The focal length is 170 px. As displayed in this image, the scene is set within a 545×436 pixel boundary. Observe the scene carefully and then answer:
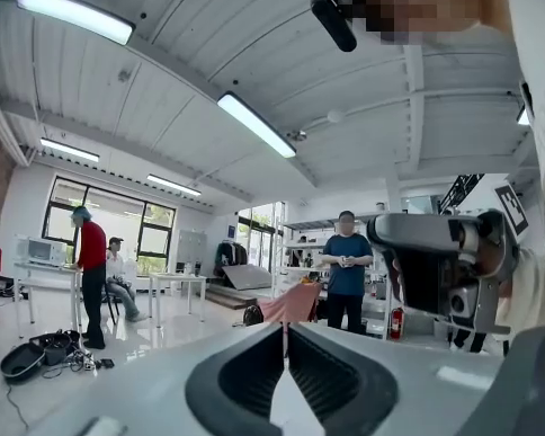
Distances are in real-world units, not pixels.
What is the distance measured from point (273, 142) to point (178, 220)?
161.16 inches

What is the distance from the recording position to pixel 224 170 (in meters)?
3.494

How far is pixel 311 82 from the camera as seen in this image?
1552mm

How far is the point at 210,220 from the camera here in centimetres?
566.3

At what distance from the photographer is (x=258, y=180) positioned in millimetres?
3823

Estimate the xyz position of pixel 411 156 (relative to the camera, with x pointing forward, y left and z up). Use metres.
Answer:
(2.144, -2.144, 1.039)

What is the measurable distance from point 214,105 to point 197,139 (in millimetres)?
1037

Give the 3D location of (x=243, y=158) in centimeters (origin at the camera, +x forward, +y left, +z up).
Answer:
(304.8, 52.4, 109.0)

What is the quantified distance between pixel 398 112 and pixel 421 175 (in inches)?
52.77

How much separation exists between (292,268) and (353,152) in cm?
219.5

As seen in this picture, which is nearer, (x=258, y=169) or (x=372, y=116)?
(x=372, y=116)

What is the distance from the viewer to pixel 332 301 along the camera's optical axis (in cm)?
169.2

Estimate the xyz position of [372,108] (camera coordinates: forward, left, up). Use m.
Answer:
(1.686, -1.149, 1.340)

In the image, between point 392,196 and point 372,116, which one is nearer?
point 372,116

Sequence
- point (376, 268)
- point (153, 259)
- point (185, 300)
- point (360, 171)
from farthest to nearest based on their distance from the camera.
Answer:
point (153, 259) → point (185, 300) → point (360, 171) → point (376, 268)

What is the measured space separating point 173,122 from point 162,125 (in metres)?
0.222

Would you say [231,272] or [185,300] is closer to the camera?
[185,300]

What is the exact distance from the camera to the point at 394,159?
97.11 inches

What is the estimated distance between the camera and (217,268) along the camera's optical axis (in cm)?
528.9

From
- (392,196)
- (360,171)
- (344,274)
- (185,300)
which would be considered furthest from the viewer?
(185,300)

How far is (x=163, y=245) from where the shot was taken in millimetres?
4621

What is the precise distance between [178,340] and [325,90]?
11.075 ft

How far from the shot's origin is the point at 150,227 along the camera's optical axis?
4.380m
